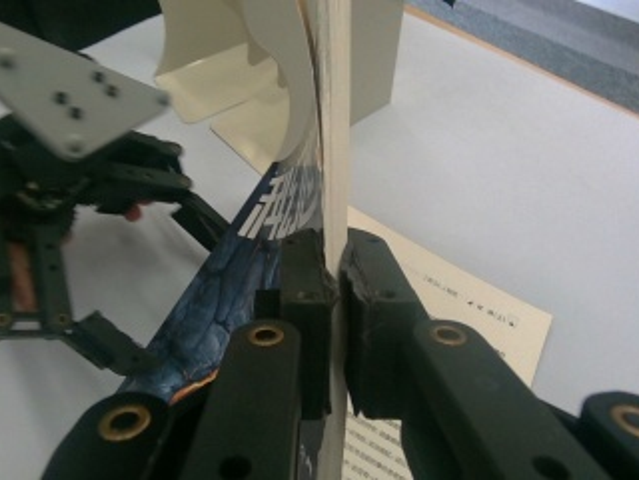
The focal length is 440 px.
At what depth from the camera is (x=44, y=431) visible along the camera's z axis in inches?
8.94

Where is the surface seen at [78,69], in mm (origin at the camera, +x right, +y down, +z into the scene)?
(-91, -64, 157)

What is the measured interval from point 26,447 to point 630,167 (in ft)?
1.426

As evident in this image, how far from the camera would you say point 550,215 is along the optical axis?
12.17 inches

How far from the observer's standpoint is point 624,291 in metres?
0.274

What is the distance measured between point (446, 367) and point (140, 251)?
273 millimetres

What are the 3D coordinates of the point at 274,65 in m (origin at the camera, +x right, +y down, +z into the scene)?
(-0.044, -0.169, 0.417)

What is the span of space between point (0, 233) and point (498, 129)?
346 mm

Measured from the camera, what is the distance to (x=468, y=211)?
31.2 centimetres

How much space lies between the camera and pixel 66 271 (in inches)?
11.30

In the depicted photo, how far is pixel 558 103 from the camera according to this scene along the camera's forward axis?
37.8 cm

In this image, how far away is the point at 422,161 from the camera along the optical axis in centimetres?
34.1

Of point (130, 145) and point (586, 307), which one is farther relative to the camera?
point (586, 307)

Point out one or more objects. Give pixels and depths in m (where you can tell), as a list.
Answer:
- printed page (458, 309): 0.268 m
- magazine (216, 291)

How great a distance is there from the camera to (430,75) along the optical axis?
40.5cm

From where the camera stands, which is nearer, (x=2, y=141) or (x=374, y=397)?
(x=374, y=397)

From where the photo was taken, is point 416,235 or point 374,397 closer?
point 374,397

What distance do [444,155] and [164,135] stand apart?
23.3cm
